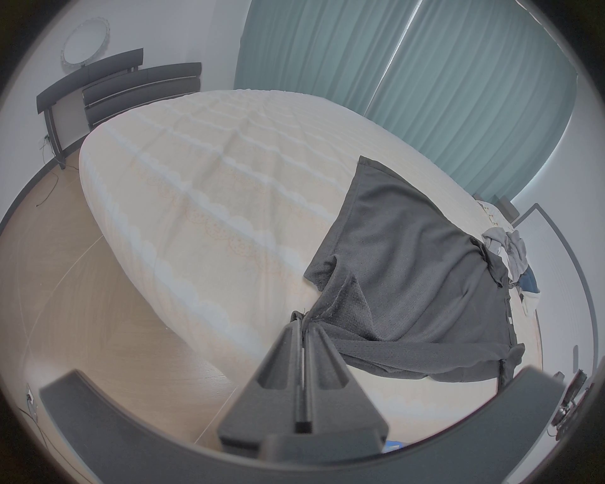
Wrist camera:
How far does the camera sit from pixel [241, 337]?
0.102 metres
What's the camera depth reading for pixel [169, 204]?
0.136 metres
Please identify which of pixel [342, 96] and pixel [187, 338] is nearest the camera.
pixel [187, 338]
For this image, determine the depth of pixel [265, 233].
0.151 metres
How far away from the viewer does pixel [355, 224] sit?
0.192 metres
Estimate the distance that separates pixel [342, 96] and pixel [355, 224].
1.702 metres
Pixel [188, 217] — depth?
0.135 metres
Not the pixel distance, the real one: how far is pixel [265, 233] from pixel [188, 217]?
0.076 metres
